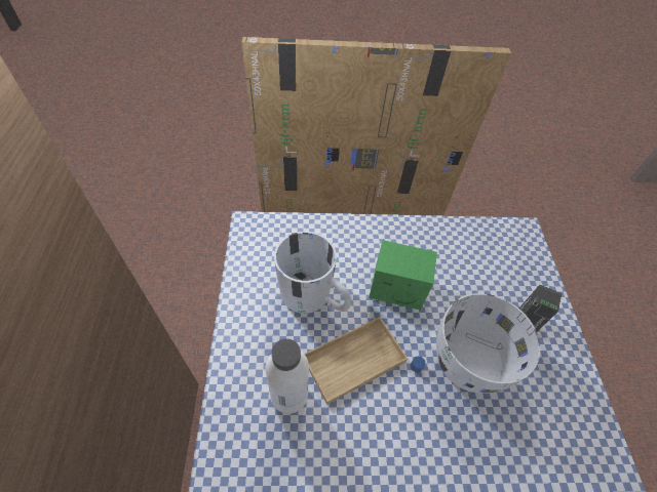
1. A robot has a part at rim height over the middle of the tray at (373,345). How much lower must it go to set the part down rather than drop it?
0.012 m
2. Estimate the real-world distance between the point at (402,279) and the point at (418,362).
0.112 m
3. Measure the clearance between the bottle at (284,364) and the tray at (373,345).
0.013 m
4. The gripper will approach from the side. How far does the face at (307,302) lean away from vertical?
4°
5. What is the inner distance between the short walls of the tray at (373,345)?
0.120 m
